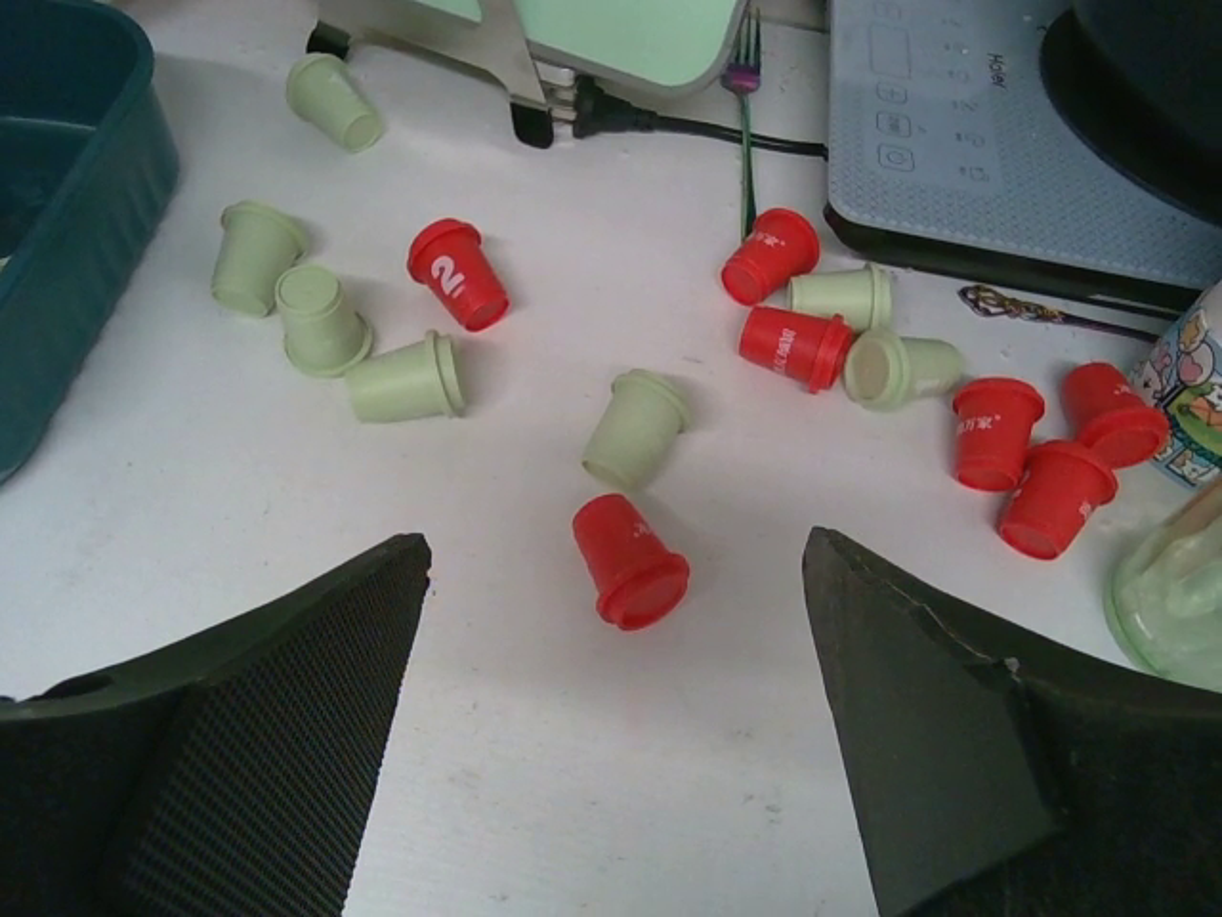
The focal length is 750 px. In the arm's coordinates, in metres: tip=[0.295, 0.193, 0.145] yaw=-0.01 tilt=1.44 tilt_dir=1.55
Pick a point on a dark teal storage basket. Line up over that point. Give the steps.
Dark teal storage basket: pixel (79, 46)
Spot straight below the gripper: (578, 718)
Error right in the image ~ -0.240 m
Error up in the image ~ 0.283 m
Image right, in the arm's axes = (cos(yaw), sin(yaw)) = (cos(-0.01), sin(-0.01)) = (1.000, -0.010)
Image up, in the arm's axes = (-sin(yaw), cos(yaw)) = (0.010, 1.000)
Move = error right * image right + error up * image up = -0.240 * (1.000, -0.010) + 0.283 * (0.010, 1.000) = (-0.237, 0.285) m
New position = tip + move = (0.295, 0.193) + (-0.237, 0.285) = (0.058, 0.478) m
Distance to move = sqrt((-0.237)**2 + 0.285**2) = 0.371 m
Lined up before the move (within 0.02 m)? 0.371 >= 0.02, so no
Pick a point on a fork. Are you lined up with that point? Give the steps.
Fork: pixel (745, 75)
Spot straight below the gripper: (578, 718)
Error right in the image ~ 0.089 m
Error up in the image ~ 0.368 m
Image right, in the arm's axes = (cos(yaw), sin(yaw)) = (cos(-0.01), sin(-0.01)) = (1.000, -0.010)
Image up, in the arm's axes = (-sin(yaw), cos(yaw)) = (0.010, 1.000)
Move = error right * image right + error up * image up = 0.089 * (1.000, -0.010) + 0.368 * (0.010, 1.000) = (0.093, 0.367) m
New position = tip + move = (0.295, 0.193) + (0.093, 0.367) = (0.388, 0.560) m
Distance to move = sqrt(0.093**2 + 0.367**2) = 0.379 m
Lined up (within 0.02 m)? 0.379 >= 0.02, so no
